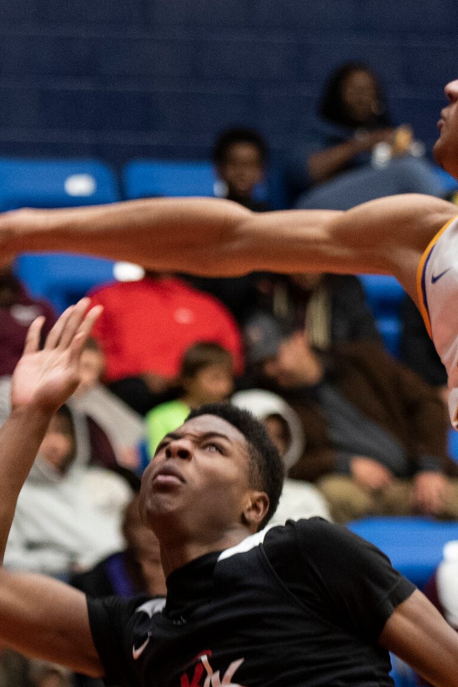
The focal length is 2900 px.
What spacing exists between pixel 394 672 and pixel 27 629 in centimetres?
462

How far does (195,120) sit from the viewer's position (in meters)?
16.2

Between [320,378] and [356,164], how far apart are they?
7.97ft

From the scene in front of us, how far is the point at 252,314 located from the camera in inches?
510

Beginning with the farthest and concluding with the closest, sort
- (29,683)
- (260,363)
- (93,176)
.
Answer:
1. (93,176)
2. (260,363)
3. (29,683)

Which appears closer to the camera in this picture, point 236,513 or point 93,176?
point 236,513

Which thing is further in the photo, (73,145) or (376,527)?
(73,145)

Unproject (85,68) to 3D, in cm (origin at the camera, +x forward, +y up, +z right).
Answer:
(1609, 153, -80)

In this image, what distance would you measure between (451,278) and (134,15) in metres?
11.0

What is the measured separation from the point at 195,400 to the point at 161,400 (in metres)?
0.42

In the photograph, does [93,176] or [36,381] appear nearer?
[36,381]

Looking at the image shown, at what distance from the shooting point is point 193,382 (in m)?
11.6

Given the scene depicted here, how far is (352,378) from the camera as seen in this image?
12302 mm

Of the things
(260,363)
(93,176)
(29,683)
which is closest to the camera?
(29,683)

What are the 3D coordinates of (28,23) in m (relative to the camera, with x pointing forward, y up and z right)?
(15.98, 1.77, -1.11)

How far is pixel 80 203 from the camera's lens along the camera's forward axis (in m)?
14.6

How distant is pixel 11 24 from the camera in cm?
1597

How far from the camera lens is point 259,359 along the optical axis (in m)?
12.2

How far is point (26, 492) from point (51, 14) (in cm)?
586

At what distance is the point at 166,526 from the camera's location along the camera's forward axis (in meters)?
5.67

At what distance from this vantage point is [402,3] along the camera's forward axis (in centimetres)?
1647

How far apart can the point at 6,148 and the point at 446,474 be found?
4905mm

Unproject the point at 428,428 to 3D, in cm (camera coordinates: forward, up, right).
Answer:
(1198, -35, 83)
